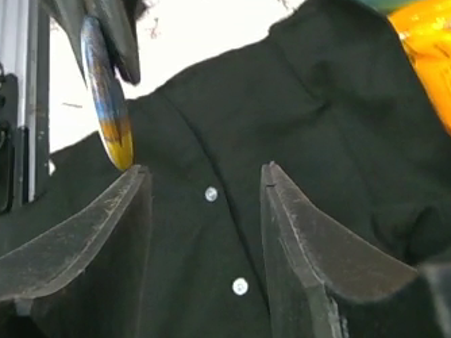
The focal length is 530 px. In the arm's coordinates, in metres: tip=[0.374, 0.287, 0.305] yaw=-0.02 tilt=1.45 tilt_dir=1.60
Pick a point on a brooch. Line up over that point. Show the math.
Brooch: pixel (110, 104)
Going straight down, the gripper lands at: (378, 334)
Offset right in the picture ≈ -0.010 m
Offset up in the picture ≈ 0.007 m
Picture right, in the arm's axes = (cos(yaw), sin(yaw)) = (cos(-0.02), sin(-0.02)) = (1.000, -0.020)
Picture up, in the arm's axes = (-sin(yaw), cos(yaw)) = (0.020, 1.000)
Move = offset right × picture right + offset up × picture up = -0.010 × (1.000, -0.020) + 0.007 × (0.020, 1.000) = (-0.010, 0.007) m
Target = tip + move = (0.374, 0.287) + (-0.010, 0.007) = (0.364, 0.294) m
Distance to move = √((-0.010)² + 0.007²) = 0.012 m
Lined up already (within 0.02 m)? 0.012 < 0.02, so yes
